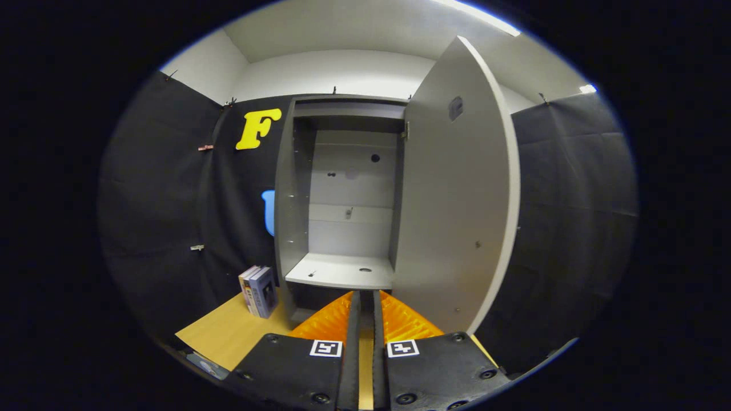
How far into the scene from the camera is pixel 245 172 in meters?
0.811

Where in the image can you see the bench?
(229, 330)

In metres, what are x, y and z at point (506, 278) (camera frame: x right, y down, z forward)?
(0.697, 0.386, 0.710)

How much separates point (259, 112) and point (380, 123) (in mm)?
775

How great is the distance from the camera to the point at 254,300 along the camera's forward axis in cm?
53.5

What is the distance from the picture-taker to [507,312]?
2.029ft

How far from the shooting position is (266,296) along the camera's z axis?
593mm

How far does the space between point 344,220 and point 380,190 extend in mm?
197

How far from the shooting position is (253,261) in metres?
0.844

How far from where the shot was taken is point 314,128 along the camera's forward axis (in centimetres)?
66.1

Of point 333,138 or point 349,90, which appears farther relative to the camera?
point 349,90

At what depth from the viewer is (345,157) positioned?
72.0cm

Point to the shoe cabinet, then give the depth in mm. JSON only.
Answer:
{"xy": [342, 188], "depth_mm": 729}

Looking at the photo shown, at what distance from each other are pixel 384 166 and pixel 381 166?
1.1 centimetres

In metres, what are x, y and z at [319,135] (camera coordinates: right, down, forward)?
(-0.212, -0.373, 0.702)

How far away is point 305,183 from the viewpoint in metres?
0.644

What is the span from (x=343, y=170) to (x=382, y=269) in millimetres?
453
